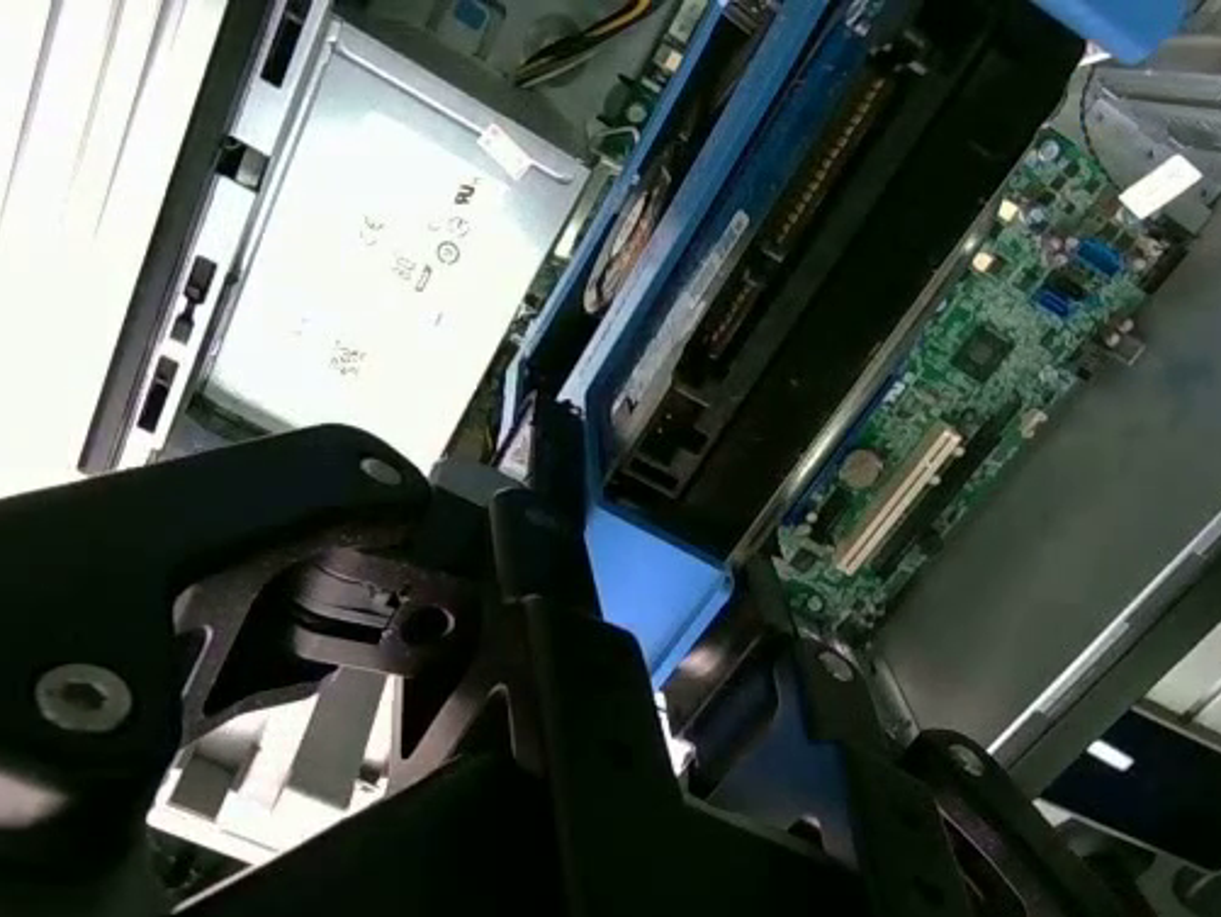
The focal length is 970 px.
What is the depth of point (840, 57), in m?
0.121
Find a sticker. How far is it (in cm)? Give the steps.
Location: (502, 147)
Endpoints: (484, 131), (525, 172)
Apparent size = sqrt((525 - 484)^2 + (172 - 131)^2) = 58 px
True size ≈ 1.6 cm
Depth = focal length * true size / apparent size = 970 * 1.6 / 58 = 26.8 cm
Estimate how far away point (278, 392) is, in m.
0.302
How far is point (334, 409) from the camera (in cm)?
30.6
